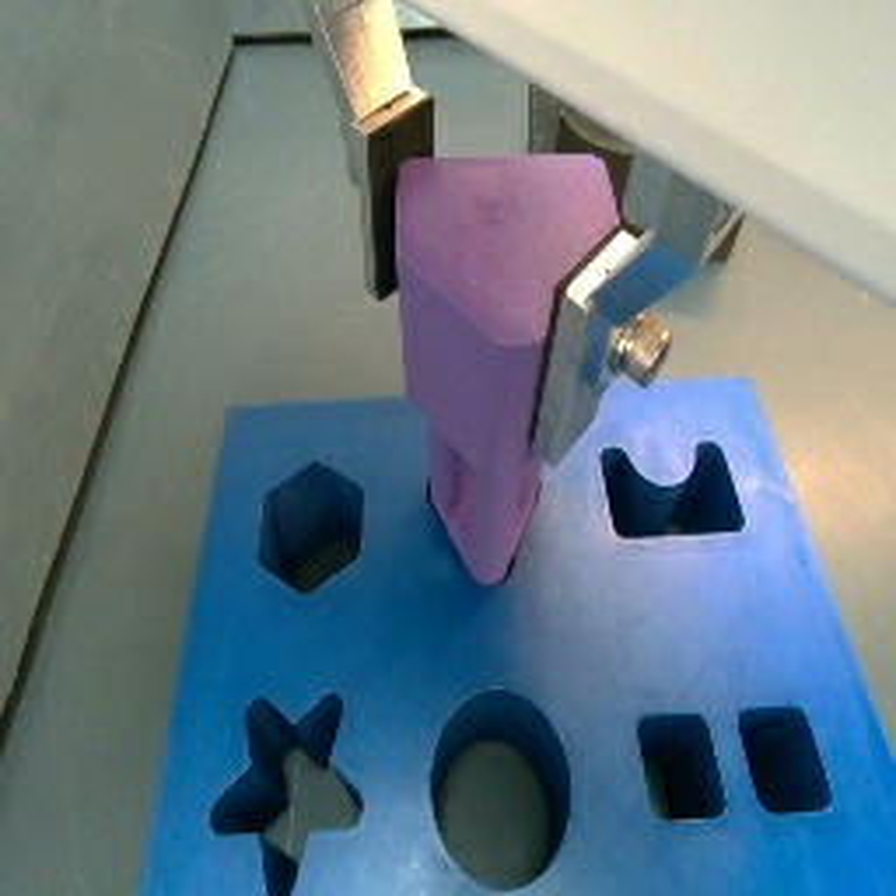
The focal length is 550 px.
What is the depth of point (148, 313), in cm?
33.9
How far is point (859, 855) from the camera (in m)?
0.159
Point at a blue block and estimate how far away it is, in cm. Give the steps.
Position in the image: (663, 642)
Edges: (190, 638), (845, 638)
Span in pixels = 845 - 190 = 655 px
Real span ≈ 23.0 cm
Distance from the camera = focal length * real span / span in pixels = 550 * 23.0 / 655 = 19.3 cm
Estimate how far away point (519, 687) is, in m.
0.184
